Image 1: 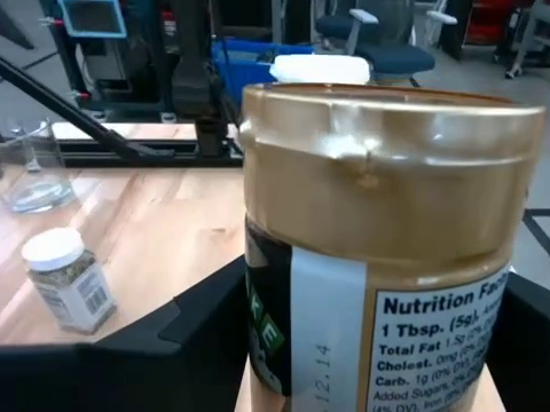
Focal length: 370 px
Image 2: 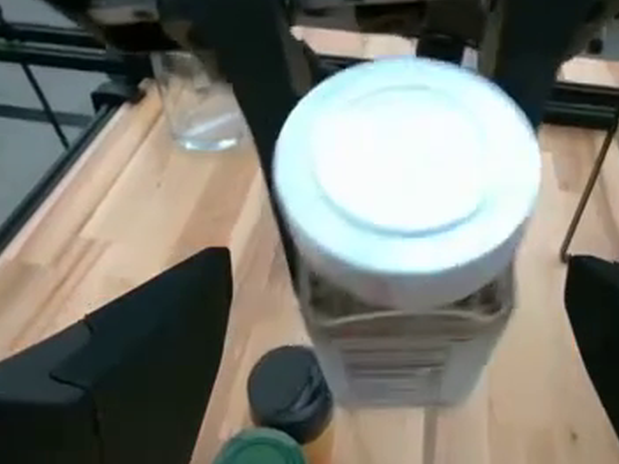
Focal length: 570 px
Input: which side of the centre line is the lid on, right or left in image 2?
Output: right
